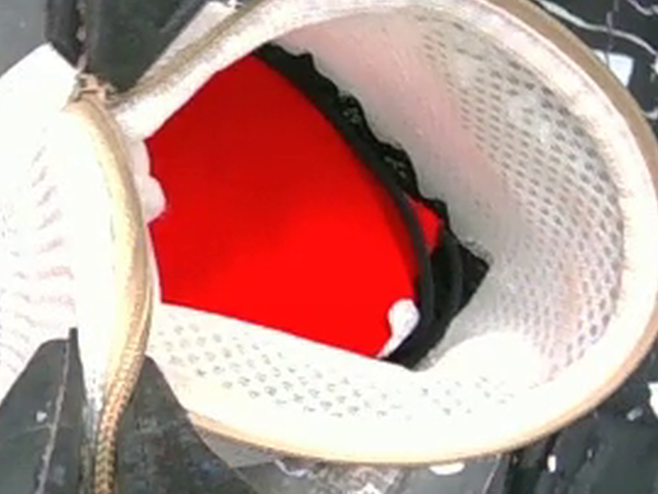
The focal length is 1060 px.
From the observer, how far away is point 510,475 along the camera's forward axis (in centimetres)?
42.4

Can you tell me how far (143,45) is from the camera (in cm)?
19.8

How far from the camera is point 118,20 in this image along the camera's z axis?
192 mm

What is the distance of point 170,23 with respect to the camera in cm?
20.0

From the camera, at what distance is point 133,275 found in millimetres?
135

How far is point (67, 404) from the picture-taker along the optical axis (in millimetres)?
115

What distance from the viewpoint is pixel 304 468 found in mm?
406

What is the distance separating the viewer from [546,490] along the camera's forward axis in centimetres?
42.7

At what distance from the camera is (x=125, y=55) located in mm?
196
